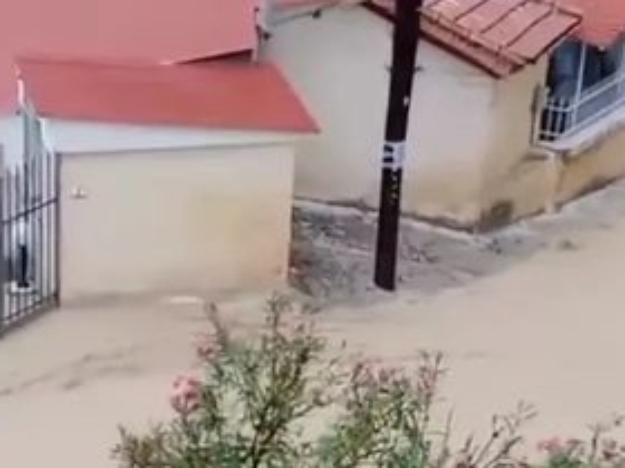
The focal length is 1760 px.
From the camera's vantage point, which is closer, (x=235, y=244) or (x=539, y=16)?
(x=235, y=244)

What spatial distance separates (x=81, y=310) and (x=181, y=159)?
4.63 ft

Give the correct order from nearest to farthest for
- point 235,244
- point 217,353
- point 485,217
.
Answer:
1. point 217,353
2. point 235,244
3. point 485,217

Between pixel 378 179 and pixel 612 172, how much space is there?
3.01m

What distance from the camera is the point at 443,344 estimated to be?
44.0 feet

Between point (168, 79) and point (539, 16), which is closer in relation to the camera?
point (168, 79)

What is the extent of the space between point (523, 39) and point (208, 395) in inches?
364

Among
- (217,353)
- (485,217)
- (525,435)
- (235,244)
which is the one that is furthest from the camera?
(485,217)

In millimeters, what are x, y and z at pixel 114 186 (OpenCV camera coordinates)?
(-1518, -368, 13464)

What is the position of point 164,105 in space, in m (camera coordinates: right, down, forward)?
(-1.14, -0.98, 13.48)

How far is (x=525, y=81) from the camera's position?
16460 mm

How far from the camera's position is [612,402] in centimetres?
1221

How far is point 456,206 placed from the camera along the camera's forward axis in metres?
16.3

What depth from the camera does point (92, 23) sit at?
15.5m

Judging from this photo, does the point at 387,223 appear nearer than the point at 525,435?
No

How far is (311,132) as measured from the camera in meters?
13.7

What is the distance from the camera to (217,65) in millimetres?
14628

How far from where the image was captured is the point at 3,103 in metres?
14.2

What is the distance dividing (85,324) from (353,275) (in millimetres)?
2625

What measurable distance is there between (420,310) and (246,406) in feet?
22.5

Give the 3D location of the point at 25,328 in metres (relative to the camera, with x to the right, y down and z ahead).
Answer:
(-2.17, 0.72, 13.20)

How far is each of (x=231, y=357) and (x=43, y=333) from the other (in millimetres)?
5772

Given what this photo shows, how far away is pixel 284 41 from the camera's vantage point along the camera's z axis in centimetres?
1567
